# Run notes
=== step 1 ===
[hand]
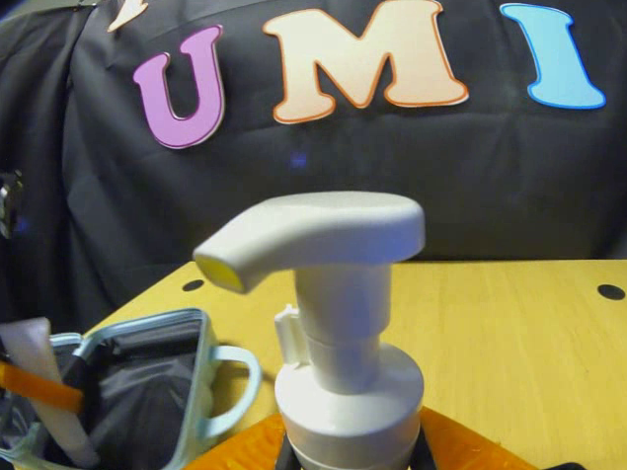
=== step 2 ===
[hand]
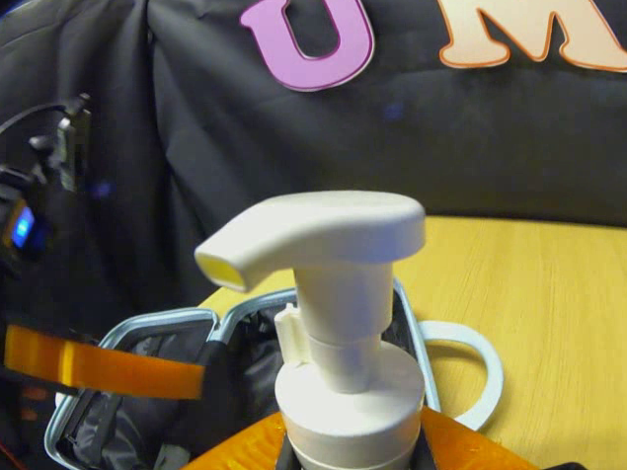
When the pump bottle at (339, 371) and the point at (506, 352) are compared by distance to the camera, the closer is the pump bottle at (339, 371).
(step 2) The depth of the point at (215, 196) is 0.891 m.
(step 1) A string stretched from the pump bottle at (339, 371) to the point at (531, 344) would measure 0.398 m.
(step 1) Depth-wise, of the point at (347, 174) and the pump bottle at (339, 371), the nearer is the pump bottle at (339, 371).
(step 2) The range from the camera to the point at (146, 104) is 0.769 m.
